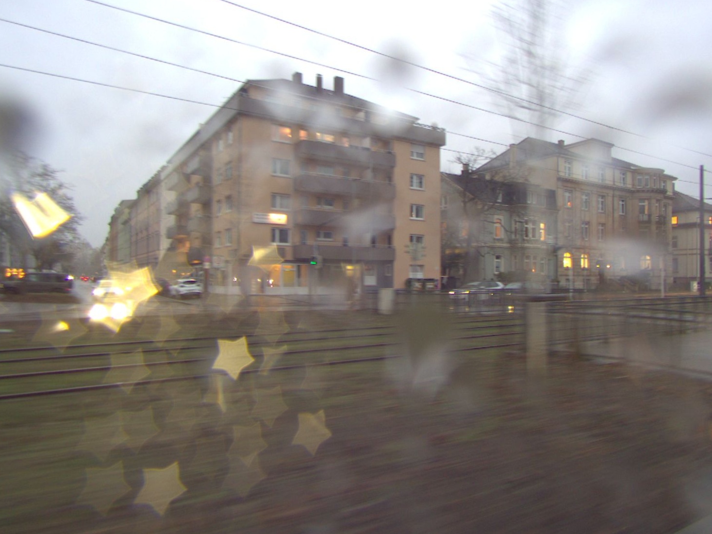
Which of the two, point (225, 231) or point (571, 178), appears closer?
point (225, 231)

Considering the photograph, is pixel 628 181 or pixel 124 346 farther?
pixel 628 181

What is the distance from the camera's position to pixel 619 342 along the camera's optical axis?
7.96 m

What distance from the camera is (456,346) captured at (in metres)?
10.3

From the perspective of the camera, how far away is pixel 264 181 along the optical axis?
1523 inches

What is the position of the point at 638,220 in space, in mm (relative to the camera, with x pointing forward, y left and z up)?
(67530, -39395, 6303)

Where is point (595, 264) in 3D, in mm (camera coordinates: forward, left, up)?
(63532, -31410, 263)

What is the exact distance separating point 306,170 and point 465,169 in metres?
15.5

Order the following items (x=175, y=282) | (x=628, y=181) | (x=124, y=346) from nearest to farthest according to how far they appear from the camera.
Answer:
(x=124, y=346) → (x=175, y=282) → (x=628, y=181)

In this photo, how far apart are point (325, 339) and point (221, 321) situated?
15.8 feet

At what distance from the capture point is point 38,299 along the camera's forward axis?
30397mm

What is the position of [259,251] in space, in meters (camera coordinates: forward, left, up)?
(38.38, 7.80, 1.21)

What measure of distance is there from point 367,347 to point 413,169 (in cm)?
3714

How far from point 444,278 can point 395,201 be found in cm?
1229

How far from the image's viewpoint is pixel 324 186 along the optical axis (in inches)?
1579

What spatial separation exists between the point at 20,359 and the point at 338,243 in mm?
32518

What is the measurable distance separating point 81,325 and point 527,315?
1270 cm

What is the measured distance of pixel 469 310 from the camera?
737 inches

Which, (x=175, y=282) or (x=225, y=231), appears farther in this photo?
(x=225, y=231)

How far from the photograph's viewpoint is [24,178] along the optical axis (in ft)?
98.9

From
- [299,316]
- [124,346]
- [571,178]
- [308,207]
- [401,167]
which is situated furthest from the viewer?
[571,178]

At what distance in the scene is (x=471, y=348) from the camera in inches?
403

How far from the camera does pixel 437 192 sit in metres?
46.9
